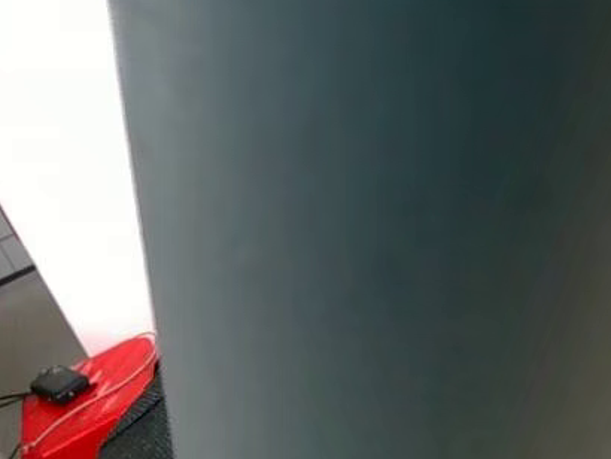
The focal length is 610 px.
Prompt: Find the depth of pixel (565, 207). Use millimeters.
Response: 42 mm

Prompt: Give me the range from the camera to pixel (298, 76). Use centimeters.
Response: 4.1 cm

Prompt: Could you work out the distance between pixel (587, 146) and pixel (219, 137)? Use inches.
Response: 1.0 in

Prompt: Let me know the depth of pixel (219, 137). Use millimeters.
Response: 46 mm

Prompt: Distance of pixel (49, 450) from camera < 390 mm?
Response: no

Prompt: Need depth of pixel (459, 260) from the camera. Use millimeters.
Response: 44 mm

